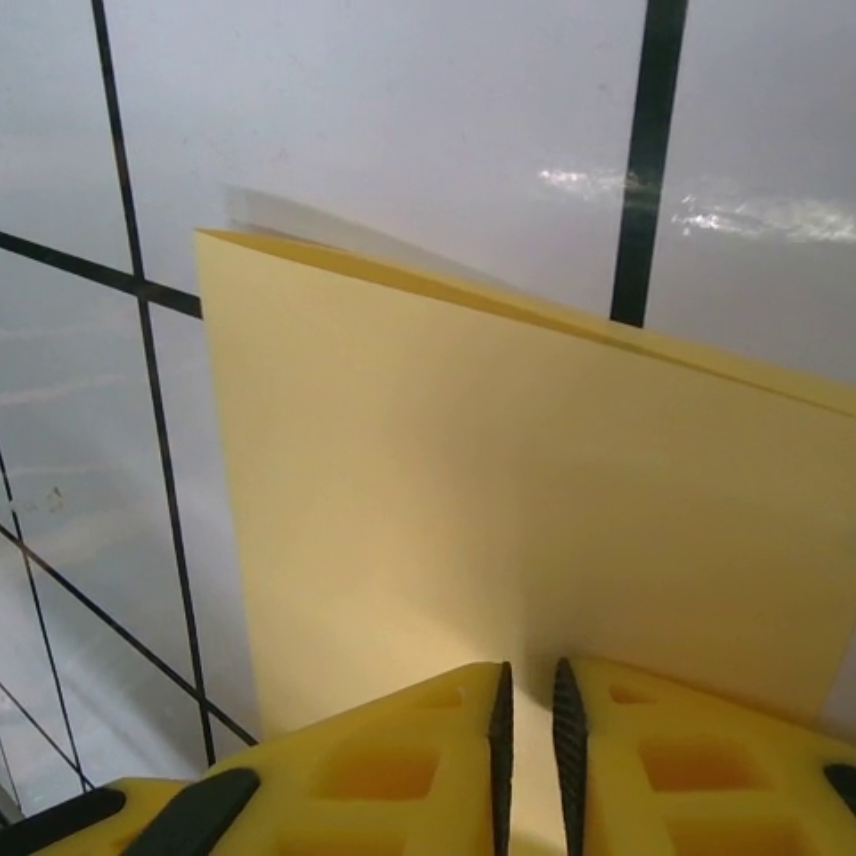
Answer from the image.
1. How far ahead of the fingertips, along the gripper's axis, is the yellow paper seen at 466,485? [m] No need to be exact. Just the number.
0.01
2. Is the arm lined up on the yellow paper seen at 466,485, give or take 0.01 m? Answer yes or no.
no
